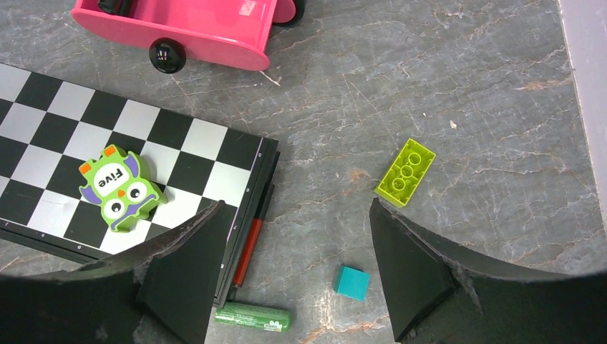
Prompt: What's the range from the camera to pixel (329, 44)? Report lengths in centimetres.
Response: 36.9

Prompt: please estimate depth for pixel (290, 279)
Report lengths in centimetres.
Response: 30.4

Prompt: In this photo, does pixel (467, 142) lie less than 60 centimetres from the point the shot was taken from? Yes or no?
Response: Yes

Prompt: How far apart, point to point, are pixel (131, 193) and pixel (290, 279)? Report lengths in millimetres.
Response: 166

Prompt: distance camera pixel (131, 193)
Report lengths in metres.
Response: 0.266

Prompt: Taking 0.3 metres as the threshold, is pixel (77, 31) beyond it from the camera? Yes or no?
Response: Yes

